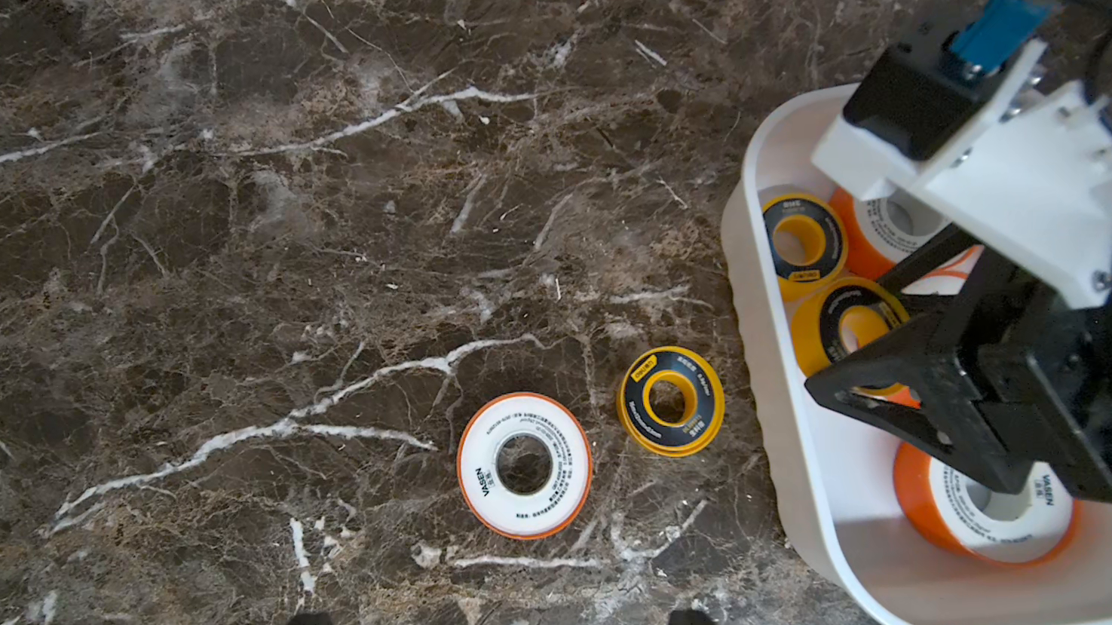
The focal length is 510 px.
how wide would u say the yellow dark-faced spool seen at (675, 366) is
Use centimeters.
~5.7cm.
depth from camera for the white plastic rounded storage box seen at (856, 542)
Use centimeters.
~27.3cm.
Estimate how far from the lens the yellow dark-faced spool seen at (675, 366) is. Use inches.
~11.1in.
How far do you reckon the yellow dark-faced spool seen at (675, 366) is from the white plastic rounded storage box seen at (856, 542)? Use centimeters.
~13.0cm.
